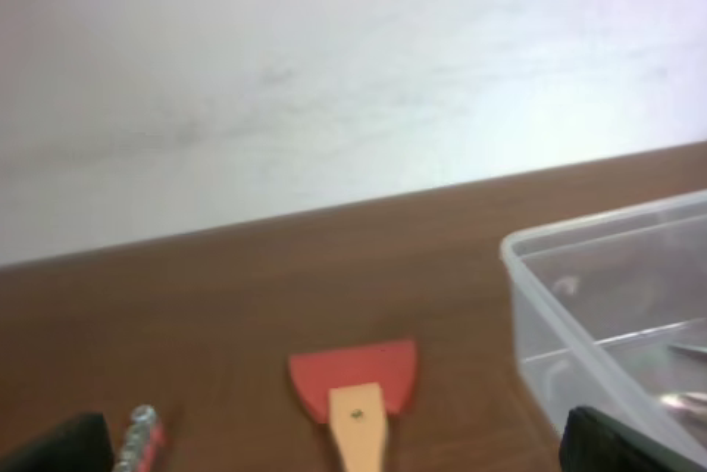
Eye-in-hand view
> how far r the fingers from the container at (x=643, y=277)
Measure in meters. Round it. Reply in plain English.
Measured at the fingertips, my distance to the container is 0.30 meters.
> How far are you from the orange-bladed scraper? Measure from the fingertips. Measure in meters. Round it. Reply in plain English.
Right now, the orange-bladed scraper is 0.24 meters from the gripper tips.
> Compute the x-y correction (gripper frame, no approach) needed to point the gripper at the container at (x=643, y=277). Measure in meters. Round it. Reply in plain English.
In the tool frame, pointing the fingers straight at the container at (x=643, y=277) calls for a shift of 0.20 meters to the right and 0.07 meters down.
